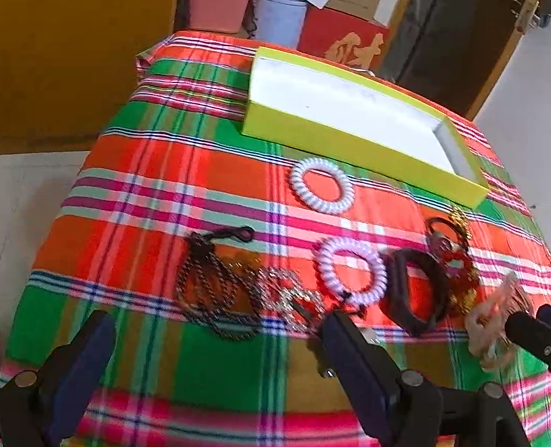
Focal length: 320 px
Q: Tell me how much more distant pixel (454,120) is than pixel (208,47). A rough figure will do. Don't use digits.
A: Five inches
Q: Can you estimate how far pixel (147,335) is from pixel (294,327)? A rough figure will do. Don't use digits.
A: Three inches
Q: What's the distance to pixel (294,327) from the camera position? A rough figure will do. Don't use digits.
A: Seven inches
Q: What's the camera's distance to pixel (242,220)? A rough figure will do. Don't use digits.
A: Eight inches
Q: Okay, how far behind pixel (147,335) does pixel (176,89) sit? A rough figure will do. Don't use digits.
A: Six inches
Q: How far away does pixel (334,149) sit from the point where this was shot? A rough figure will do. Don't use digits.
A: Eleven inches
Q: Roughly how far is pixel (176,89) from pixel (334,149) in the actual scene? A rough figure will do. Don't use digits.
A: Six inches
